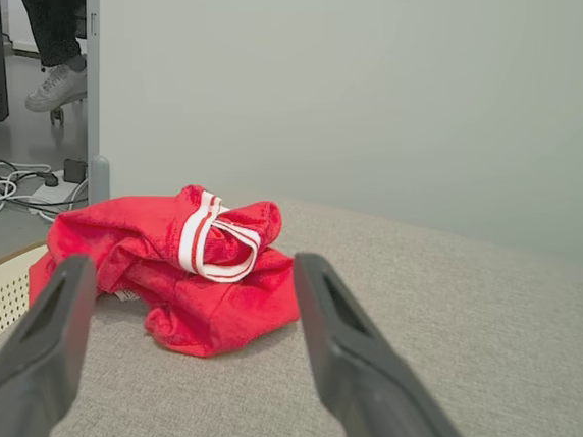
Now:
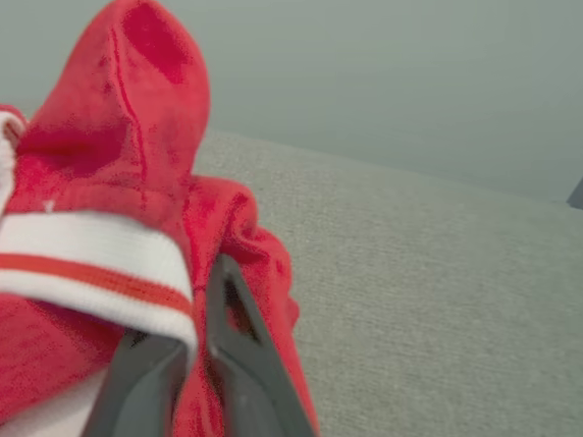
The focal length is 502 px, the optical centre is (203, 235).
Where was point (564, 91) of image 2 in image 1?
out of view
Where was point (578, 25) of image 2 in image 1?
out of view
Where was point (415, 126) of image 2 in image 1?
[518, 219]
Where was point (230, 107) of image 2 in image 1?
[360, 201]
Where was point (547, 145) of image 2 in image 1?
out of view
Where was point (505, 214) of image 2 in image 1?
[582, 272]
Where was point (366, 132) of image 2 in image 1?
[475, 223]
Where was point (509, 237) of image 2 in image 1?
[582, 285]
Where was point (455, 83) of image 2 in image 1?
[551, 184]
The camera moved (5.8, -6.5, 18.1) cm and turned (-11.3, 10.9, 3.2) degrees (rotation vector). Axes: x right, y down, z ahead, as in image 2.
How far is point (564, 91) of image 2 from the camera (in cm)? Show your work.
Same point in image 1: out of view, so can't triangulate
Depth ≈ 57.3 cm
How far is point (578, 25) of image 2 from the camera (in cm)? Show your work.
Same point in image 1: out of view, so can't triangulate
Depth ≈ 53.2 cm
